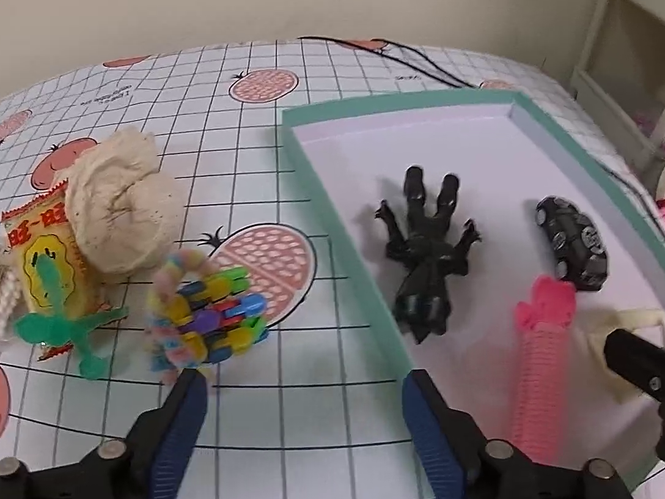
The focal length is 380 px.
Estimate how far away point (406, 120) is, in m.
0.270
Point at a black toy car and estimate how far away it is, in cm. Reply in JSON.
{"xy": [570, 230], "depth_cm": 18.4}
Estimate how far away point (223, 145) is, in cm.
26.6
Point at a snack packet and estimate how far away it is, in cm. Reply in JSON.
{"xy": [40, 233], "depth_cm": 16.6}
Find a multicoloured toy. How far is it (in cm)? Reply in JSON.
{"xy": [206, 321], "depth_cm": 14.7}
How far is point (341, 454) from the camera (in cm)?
15.0
